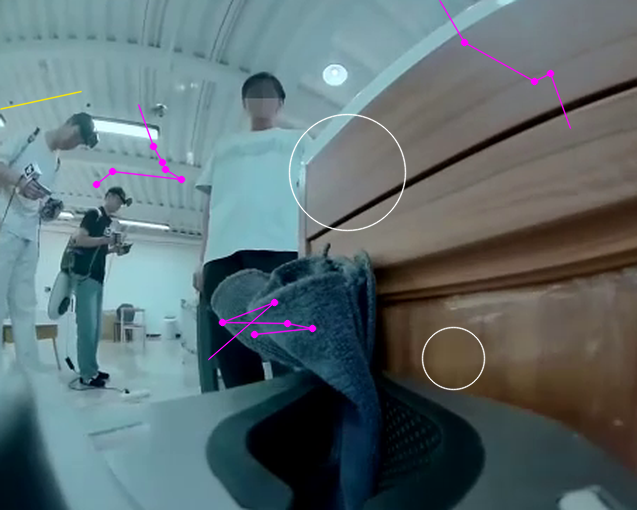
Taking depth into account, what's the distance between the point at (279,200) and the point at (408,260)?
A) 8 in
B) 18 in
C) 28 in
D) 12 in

C

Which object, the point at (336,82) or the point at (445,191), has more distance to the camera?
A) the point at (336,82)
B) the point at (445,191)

A

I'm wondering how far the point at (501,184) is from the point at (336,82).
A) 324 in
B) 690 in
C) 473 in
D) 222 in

D

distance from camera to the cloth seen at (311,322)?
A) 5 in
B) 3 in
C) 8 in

B

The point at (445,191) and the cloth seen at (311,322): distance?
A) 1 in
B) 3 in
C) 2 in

B

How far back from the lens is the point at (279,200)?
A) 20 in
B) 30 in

B

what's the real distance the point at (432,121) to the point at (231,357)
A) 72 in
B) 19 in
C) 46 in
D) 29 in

D

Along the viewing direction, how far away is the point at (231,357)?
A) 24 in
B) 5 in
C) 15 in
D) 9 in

A

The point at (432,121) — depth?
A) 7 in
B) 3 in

B

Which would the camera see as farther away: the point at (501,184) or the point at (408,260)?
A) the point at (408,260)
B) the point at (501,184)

A

